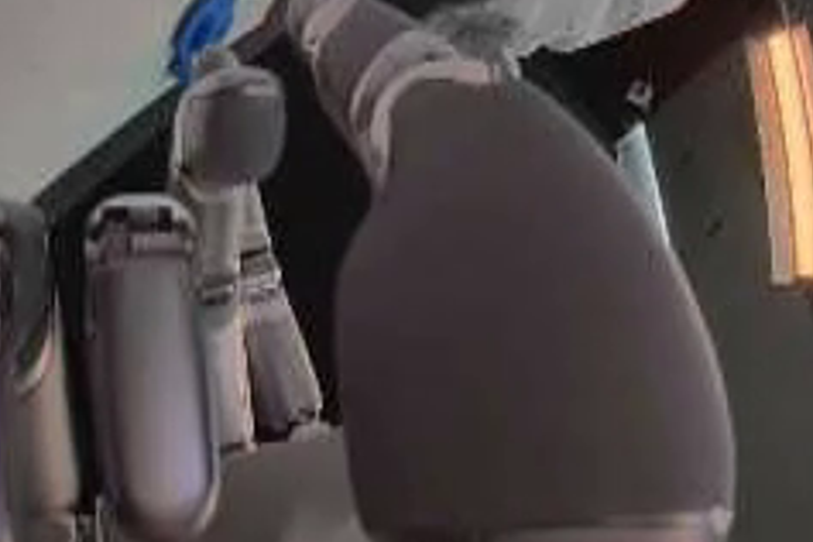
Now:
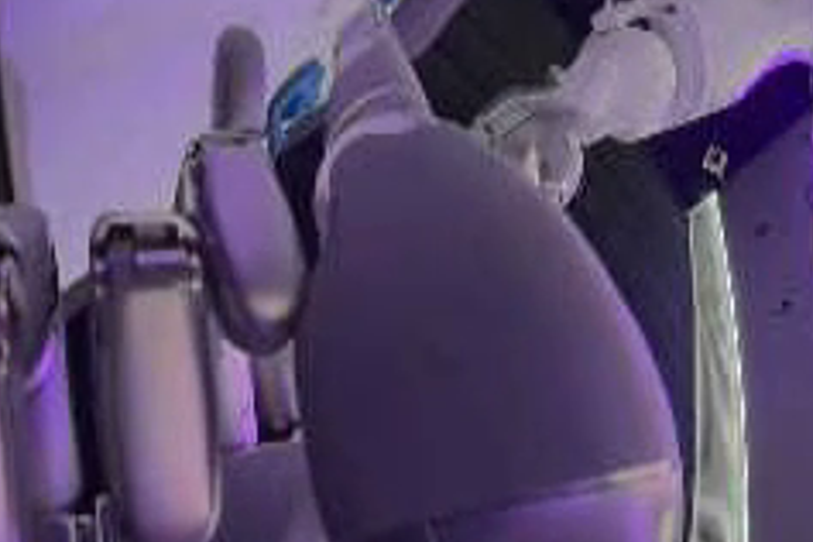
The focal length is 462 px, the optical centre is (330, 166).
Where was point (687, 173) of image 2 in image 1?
[612, 108]
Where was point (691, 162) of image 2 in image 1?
[615, 98]
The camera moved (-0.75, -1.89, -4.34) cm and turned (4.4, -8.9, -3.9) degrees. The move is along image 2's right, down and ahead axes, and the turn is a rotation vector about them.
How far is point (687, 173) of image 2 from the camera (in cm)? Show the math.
Match in image 1: (612, 108)
Lens distortion: too large to triangulate
Depth ~ 262.0 cm
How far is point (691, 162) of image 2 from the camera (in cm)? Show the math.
Match in image 1: (615, 98)
Lens distortion: too large to triangulate
Depth ~ 258.8 cm
